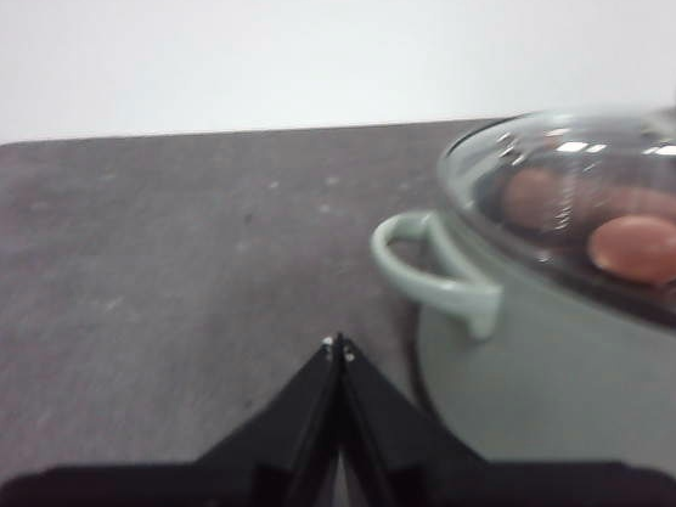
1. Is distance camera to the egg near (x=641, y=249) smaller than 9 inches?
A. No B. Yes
A.
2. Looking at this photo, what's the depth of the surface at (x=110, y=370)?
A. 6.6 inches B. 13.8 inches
B.
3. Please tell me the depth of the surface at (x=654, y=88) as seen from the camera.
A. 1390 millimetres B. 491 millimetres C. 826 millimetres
C.
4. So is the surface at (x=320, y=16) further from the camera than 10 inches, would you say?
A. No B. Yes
B.
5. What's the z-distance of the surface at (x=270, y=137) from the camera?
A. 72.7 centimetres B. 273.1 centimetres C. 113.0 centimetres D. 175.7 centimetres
A.
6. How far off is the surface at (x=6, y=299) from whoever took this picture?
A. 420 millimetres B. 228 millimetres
A.
